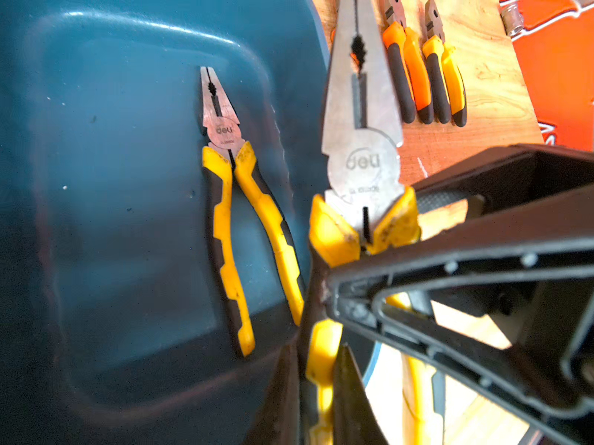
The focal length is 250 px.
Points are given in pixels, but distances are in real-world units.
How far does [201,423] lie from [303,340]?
102 mm

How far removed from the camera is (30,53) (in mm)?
136

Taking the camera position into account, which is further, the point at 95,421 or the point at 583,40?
the point at 583,40

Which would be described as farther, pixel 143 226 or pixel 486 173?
pixel 143 226

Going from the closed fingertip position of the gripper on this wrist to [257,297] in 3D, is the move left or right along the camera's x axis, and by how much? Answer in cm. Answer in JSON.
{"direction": "left", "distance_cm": 3.1}

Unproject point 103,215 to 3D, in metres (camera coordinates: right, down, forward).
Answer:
(-0.103, -0.004, 0.140)

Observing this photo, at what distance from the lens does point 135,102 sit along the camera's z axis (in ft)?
0.508

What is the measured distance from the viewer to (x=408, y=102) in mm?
257

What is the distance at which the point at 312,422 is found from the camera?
8.2 cm

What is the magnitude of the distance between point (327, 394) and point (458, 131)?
1.152ft

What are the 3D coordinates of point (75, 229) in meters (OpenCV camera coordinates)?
(-0.112, 0.003, 0.134)

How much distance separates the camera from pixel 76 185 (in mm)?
137

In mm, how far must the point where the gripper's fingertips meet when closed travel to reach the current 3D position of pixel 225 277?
74

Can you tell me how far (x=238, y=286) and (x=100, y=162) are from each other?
9.9cm

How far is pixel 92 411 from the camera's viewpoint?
12.5cm

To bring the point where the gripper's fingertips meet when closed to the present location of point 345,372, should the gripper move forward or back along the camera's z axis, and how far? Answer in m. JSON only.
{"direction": "back", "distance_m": 0.019}

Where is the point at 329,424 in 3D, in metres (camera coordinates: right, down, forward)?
(0.011, 0.060, 0.080)

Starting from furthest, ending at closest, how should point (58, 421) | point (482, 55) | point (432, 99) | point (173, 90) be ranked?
point (482, 55) > point (432, 99) > point (173, 90) > point (58, 421)

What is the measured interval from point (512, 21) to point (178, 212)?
66.1 centimetres

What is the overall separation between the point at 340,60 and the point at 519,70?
60.7 centimetres

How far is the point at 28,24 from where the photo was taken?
0.136 metres

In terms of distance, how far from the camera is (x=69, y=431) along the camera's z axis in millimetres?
118

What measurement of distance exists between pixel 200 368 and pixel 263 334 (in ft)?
0.125

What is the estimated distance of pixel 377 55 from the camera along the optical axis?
0.252 feet

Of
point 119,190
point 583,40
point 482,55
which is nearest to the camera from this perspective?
point 119,190

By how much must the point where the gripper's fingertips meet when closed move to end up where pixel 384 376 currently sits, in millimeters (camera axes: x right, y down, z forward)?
(66, 69, 105)

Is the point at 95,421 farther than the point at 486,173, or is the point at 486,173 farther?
the point at 95,421
